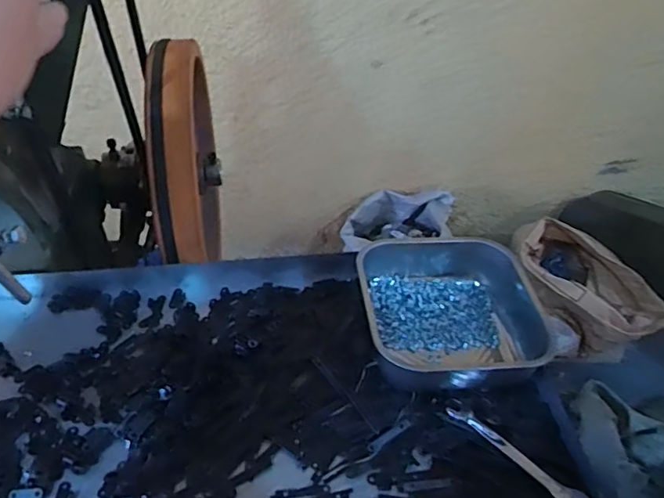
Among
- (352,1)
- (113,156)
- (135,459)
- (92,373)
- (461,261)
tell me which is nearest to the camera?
(135,459)

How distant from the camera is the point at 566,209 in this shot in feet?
5.726

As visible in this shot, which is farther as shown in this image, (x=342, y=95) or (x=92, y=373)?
(x=342, y=95)

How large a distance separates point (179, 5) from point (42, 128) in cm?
65.7

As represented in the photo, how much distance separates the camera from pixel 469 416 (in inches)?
22.09

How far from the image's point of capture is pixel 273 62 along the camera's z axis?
1322 millimetres

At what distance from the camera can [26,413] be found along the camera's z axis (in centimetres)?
54.6

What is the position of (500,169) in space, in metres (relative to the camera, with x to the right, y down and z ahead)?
(0.475, -0.225, 1.636)

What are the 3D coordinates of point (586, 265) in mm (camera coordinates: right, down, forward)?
(695, 46, 1598)

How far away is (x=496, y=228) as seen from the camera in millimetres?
1755

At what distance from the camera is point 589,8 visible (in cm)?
132.5

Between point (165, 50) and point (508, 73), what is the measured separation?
99.0cm

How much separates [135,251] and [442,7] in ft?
2.844

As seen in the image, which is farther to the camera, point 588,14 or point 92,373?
point 588,14

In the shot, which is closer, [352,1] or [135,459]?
[135,459]

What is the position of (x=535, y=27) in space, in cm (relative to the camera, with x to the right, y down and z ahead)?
(46.6, -51.0, 133.6)

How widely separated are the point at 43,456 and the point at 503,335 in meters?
0.479

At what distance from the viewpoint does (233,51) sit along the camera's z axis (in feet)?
4.200

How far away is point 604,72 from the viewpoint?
144.4 centimetres

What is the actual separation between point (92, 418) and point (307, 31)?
1.003 meters

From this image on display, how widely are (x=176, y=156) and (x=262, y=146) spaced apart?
833 millimetres

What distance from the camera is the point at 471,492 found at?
510 millimetres

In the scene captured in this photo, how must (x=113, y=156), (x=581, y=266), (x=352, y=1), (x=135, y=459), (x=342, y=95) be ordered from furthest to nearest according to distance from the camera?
1. (x=581, y=266)
2. (x=342, y=95)
3. (x=352, y=1)
4. (x=113, y=156)
5. (x=135, y=459)
